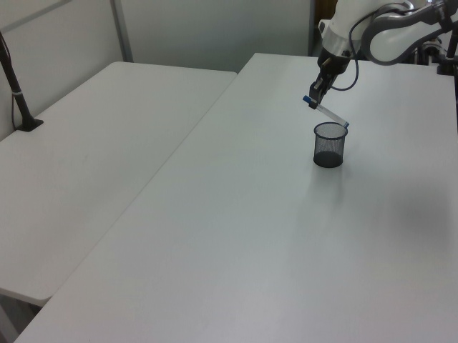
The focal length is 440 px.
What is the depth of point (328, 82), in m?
1.102
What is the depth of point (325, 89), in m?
1.117
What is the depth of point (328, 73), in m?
1.070
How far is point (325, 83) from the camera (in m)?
1.094
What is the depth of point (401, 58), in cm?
90.1
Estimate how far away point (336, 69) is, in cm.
105.8
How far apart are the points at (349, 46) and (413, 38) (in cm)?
16.6
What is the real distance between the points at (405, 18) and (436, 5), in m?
0.057
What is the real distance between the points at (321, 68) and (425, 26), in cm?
27.6
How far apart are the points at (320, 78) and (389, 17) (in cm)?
23.9
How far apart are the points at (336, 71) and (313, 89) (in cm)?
6.9
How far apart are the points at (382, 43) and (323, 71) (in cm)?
20.9
